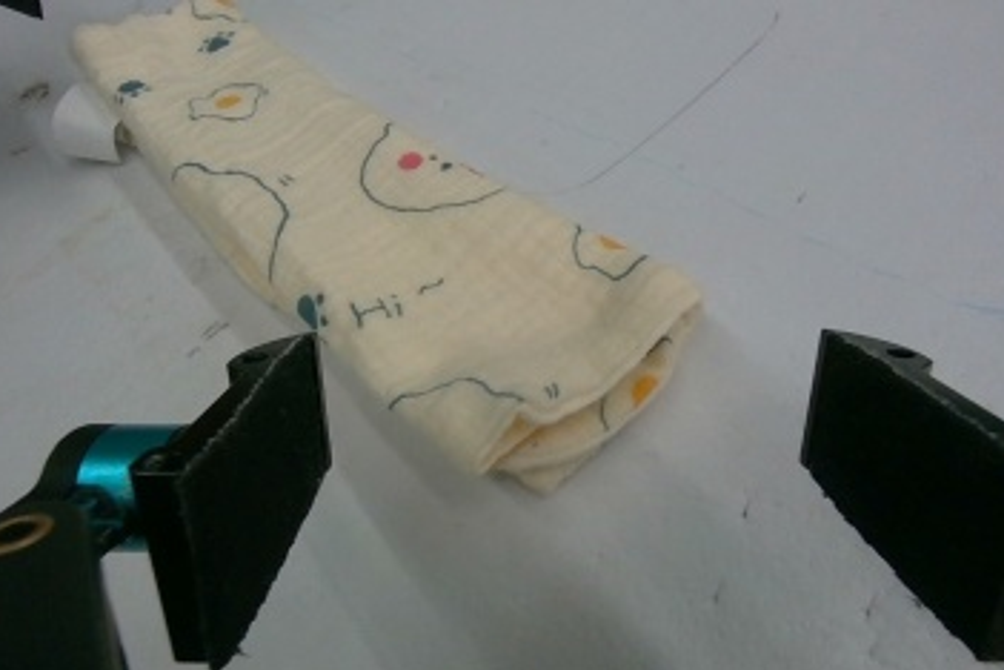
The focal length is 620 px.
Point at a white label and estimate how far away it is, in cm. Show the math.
Location: (78, 121)
Edges: (87, 84), (87, 158)
Apparent span = 158 − 84 = 74 px
Actual span ≈ 3.3 cm
Depth = focal length × actual span / apparent span = 620 × 3.3 / 74 = 27.6 cm
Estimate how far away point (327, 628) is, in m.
0.14
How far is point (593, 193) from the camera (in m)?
0.20
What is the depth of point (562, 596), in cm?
13.2
